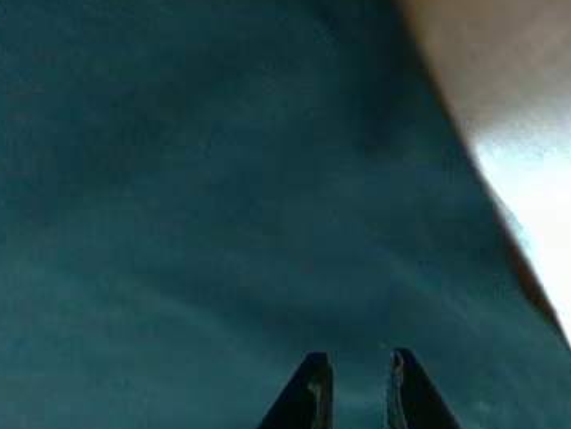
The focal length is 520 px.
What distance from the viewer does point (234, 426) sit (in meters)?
0.200

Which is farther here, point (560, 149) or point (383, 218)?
point (383, 218)

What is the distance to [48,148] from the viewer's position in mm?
154

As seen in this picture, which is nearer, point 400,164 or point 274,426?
point 274,426

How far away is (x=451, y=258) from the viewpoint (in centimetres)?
12.7

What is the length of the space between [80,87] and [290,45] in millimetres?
58

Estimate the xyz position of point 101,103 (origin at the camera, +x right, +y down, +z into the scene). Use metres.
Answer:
(-0.046, -0.028, 0.139)

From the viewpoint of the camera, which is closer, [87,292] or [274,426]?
[274,426]

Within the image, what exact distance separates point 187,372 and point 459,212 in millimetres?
117

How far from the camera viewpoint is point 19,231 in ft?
0.584

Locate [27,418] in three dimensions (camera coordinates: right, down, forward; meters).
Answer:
(-0.111, 0.089, 0.247)

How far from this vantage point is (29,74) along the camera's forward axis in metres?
0.142

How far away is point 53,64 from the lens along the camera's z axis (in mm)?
138

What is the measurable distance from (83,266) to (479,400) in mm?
131

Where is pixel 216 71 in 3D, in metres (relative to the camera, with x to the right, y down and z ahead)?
(-0.015, -0.033, 0.123)

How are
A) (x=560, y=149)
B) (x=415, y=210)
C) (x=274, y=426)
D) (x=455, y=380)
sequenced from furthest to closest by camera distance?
1. (x=455, y=380)
2. (x=415, y=210)
3. (x=560, y=149)
4. (x=274, y=426)

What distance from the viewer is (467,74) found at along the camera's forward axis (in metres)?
0.102

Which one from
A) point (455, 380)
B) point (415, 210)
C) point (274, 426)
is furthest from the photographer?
point (455, 380)

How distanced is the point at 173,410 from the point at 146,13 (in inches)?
5.82

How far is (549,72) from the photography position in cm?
9.6

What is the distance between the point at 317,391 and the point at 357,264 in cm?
6.5

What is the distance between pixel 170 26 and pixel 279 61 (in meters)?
0.026

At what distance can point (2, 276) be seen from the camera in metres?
0.194
